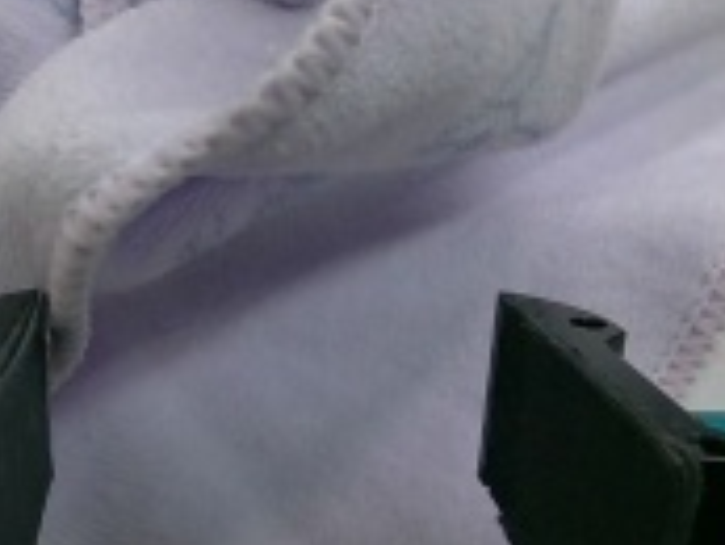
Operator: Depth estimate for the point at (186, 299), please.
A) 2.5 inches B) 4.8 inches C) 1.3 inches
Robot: B
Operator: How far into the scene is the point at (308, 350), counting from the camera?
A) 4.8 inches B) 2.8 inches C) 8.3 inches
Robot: A
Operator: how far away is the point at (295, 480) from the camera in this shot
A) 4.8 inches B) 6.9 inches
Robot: A
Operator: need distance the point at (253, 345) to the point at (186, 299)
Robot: 0.4 inches
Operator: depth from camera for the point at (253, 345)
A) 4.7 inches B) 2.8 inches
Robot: A
